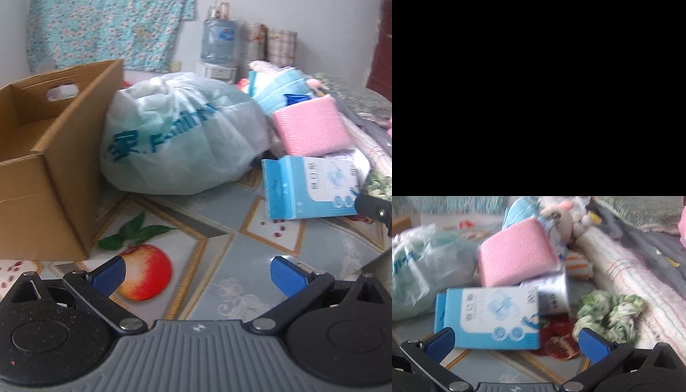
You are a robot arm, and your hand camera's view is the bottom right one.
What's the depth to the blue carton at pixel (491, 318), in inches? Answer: Roughly 8.8 inches
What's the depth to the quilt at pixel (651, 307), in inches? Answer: Roughly 7.8 inches
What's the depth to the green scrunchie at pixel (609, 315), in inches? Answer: Roughly 8.7 inches
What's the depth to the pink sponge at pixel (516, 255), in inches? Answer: Roughly 10.8 inches
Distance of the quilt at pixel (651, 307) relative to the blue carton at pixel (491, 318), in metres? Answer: Roughly 0.196 metres
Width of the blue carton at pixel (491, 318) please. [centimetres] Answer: Roughly 7.3 centimetres
